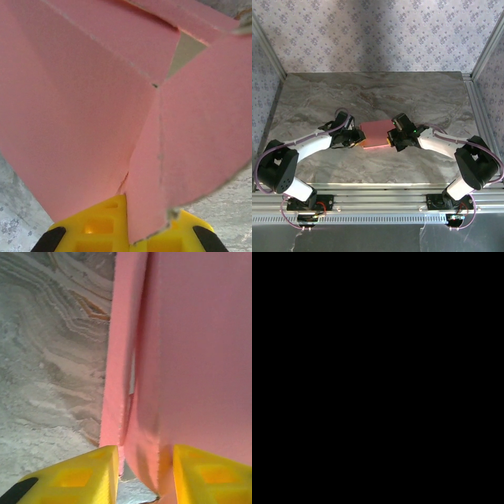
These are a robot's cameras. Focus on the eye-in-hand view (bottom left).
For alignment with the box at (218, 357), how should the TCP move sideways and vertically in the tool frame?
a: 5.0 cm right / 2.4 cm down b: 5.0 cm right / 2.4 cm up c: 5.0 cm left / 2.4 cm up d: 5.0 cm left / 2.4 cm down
b
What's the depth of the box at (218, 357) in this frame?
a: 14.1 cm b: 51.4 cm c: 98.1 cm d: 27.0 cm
a
